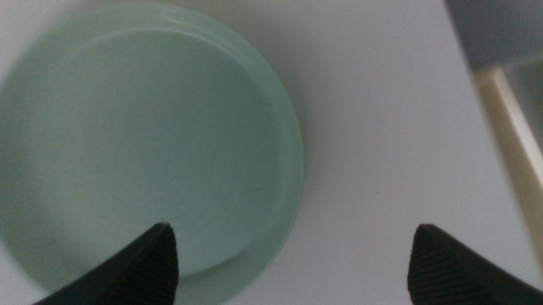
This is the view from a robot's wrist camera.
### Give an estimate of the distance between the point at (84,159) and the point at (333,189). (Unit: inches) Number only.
6.1

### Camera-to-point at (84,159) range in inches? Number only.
9.3

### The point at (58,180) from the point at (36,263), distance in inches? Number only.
2.0

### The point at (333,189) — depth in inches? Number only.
9.5

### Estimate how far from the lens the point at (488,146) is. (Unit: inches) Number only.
9.4

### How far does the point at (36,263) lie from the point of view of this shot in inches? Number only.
9.2

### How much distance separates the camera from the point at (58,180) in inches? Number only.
9.3

